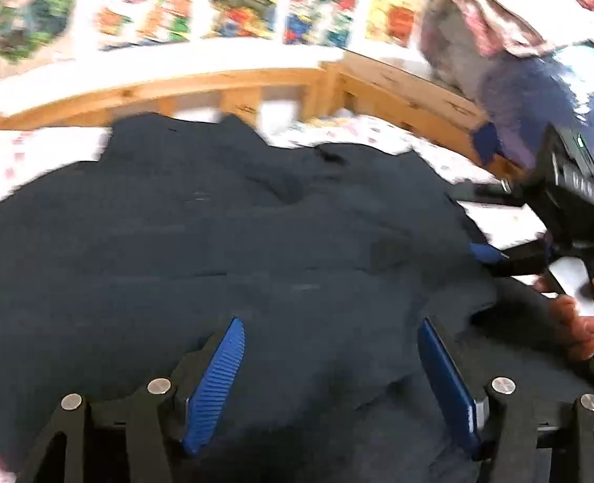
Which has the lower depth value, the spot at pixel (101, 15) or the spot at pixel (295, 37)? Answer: spot at pixel (101, 15)
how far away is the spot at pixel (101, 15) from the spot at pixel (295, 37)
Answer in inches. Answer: 22.9
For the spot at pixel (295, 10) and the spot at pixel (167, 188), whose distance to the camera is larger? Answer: spot at pixel (295, 10)
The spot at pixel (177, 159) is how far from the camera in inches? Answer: 12.1
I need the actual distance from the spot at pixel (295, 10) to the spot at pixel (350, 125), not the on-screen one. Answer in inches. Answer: 21.0
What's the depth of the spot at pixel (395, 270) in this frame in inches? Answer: 9.5
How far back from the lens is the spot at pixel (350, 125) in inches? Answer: 22.3
